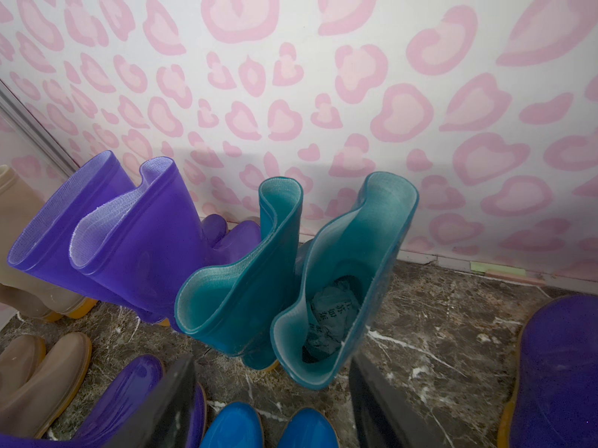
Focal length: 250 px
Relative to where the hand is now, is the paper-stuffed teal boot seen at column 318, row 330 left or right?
Right.
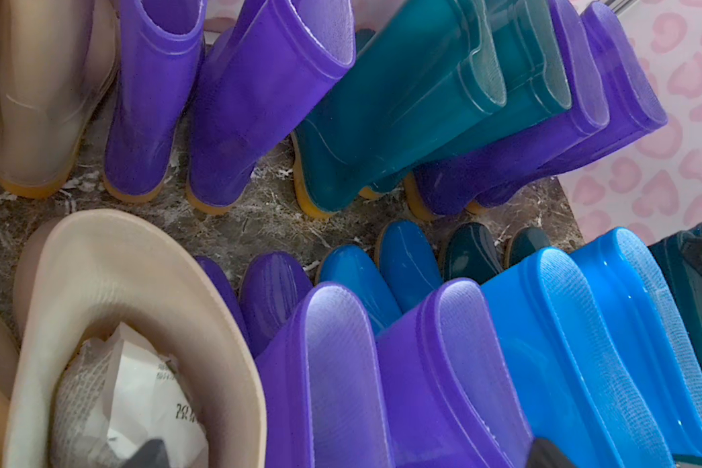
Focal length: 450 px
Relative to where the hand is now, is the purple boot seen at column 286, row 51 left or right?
Left.
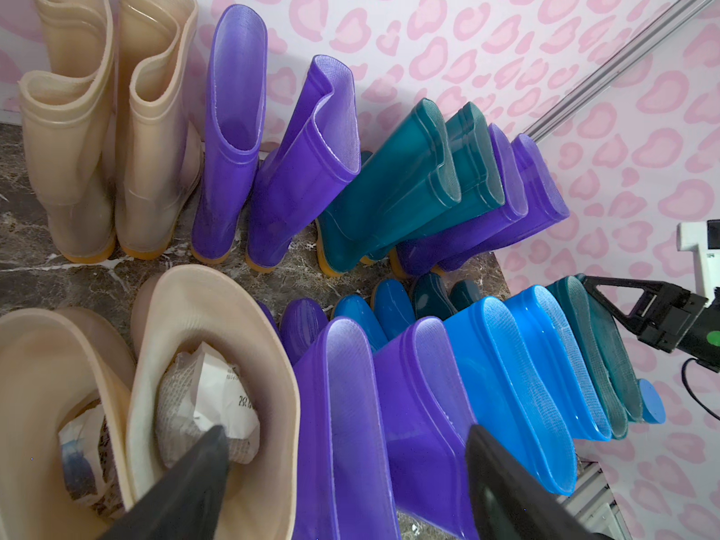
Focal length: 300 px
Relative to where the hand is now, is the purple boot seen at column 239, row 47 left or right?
Left.
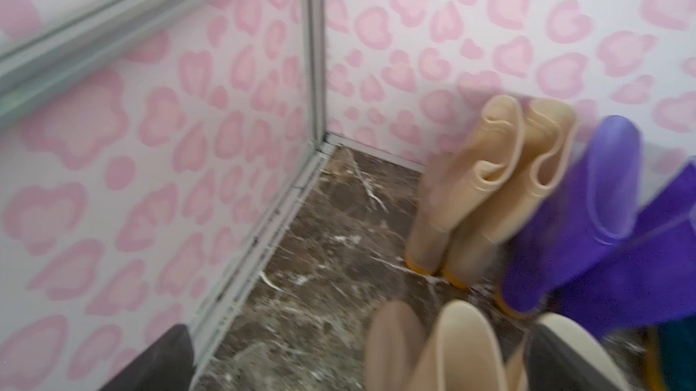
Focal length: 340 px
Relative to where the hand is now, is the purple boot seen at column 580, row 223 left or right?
Right.
